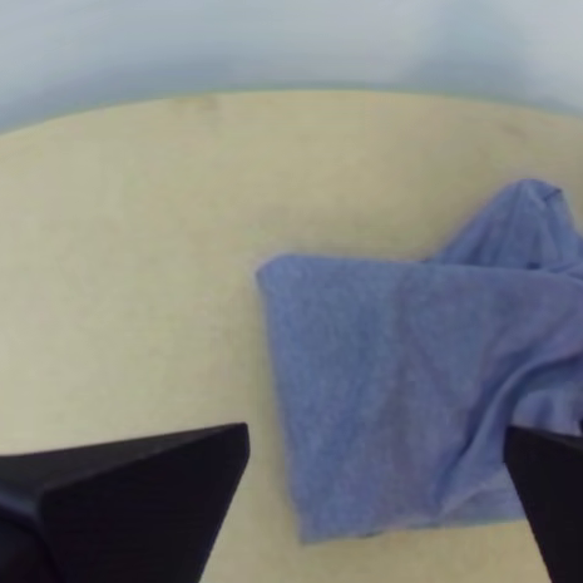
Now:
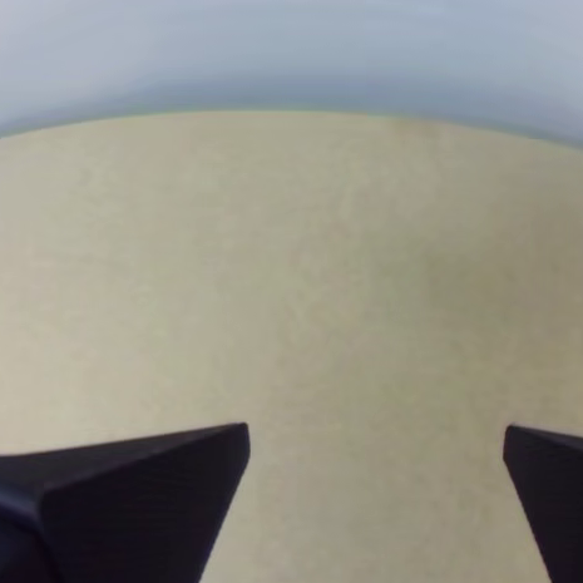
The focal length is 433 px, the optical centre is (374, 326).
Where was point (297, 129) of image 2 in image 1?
[76, 132]
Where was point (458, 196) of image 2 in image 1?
[237, 165]
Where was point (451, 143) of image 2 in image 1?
[236, 111]
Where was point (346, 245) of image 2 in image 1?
[109, 242]
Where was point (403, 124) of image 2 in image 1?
[183, 102]
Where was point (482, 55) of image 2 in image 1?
[264, 11]
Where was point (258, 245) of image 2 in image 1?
[30, 259]
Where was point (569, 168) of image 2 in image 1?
[386, 113]
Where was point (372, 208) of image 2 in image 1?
[139, 197]
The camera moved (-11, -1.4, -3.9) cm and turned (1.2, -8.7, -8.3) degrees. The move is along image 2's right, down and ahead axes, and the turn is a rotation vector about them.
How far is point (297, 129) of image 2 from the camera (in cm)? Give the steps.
Same point in image 1: (76, 132)
Lens distortion: too large to triangulate
Depth ≈ 34.0 cm
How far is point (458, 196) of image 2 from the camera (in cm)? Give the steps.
Same point in image 1: (237, 165)
Lens distortion: too large to triangulate
Depth ≈ 35.0 cm
